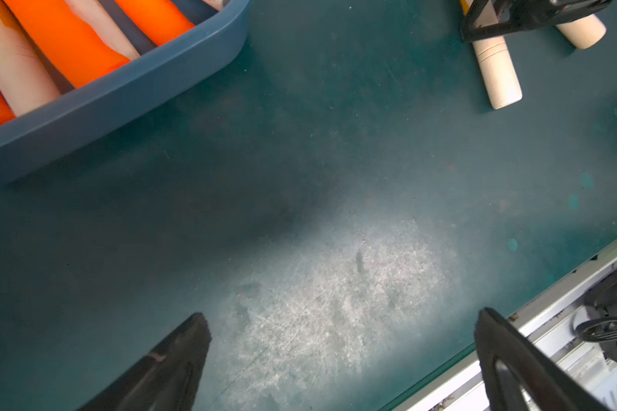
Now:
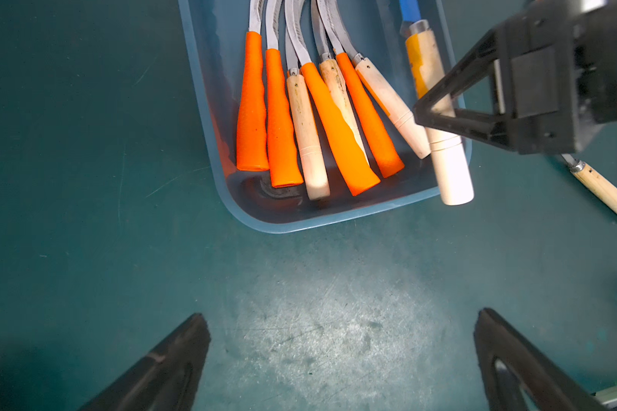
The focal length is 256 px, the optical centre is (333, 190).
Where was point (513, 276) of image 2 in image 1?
[444, 148]
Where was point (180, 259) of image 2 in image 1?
out of view
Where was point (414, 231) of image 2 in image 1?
[269, 136]
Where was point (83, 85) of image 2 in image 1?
out of view
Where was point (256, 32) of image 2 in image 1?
out of view
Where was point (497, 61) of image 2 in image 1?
moved
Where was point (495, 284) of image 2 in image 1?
[421, 167]
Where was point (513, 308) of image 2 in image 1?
[456, 191]
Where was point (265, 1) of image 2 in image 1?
out of view
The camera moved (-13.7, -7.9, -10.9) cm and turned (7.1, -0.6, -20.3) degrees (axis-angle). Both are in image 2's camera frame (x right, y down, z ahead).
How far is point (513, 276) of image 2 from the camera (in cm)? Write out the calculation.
Match in image 1: (444, 148)
Lens distortion: small
With the camera's turn undone = (444, 148) rotated by (-7.1, 0.6, 20.3) degrees = (449, 221)
Parallax in x = 449 - 513 = -64 px
Pixels from centre = 449 - 333 = 116 px
Depth = (focal length * move right - pixels from centre * move ahead) / parallax = (256 * (-13.7) - 116 * (-10.9)) / (-64) = (-3507.2 - (-1264.4)) / (-64) = -2242.8 / (-64) = 35.0 cm
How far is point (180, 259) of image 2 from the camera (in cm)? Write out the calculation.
Match in image 1: out of view, so can't triangulate
Depth ~ 25.8 cm
